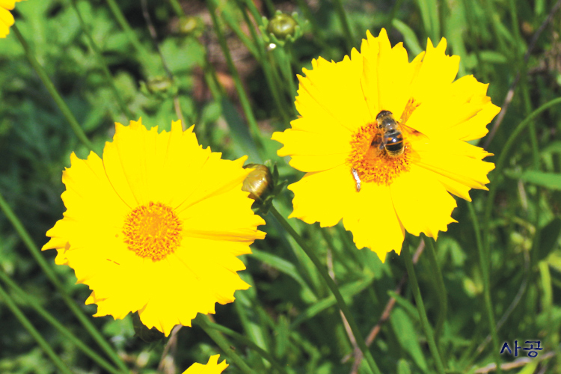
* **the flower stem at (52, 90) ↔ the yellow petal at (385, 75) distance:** 0.090m
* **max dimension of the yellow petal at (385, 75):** 0.024m
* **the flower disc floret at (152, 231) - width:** 0.016m
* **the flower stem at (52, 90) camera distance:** 0.214m
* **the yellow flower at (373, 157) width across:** 0.059m
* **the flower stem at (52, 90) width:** 0.002m
